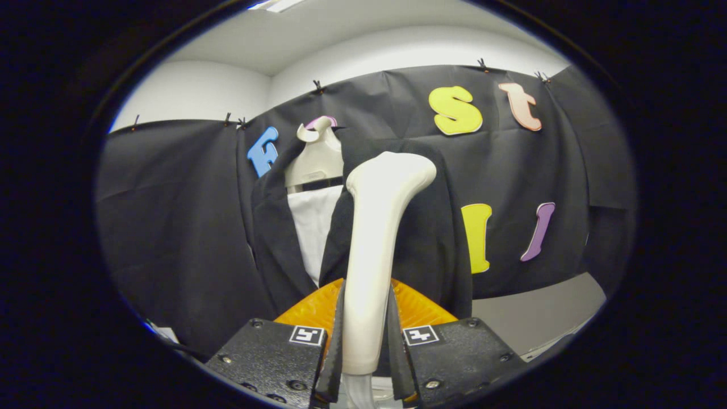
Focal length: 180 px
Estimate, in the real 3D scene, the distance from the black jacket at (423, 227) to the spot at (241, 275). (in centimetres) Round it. 102
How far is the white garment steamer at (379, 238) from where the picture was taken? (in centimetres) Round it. 12
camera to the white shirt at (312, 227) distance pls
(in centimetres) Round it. 28
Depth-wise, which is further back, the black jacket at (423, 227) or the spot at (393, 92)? spot at (393, 92)
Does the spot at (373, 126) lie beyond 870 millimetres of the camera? No.
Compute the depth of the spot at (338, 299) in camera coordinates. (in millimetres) 102
